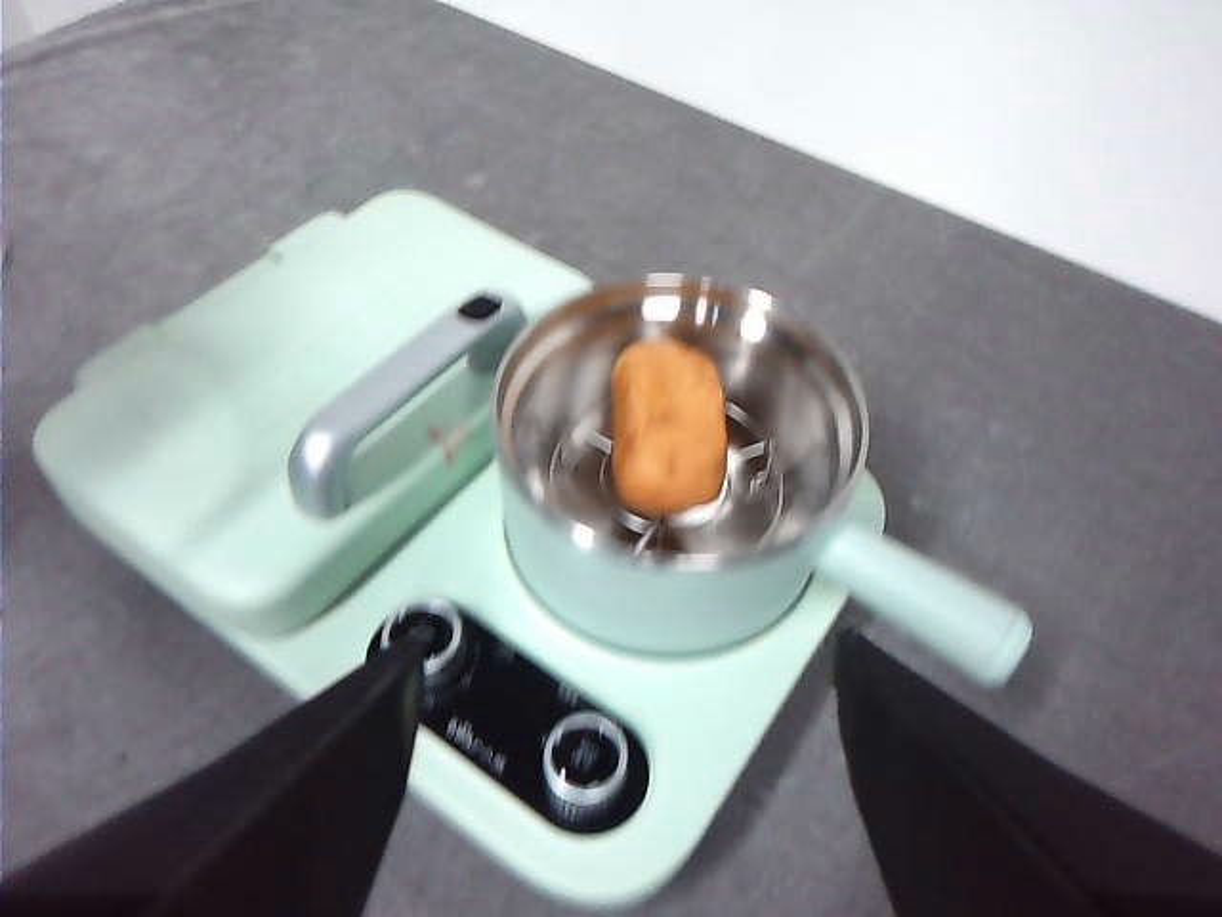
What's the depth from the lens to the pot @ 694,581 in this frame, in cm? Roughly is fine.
32 centimeters

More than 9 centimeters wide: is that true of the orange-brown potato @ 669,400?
nope

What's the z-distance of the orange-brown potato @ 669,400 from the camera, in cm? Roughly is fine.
36 centimeters

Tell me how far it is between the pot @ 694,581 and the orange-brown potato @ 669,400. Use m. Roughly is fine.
0.08 meters

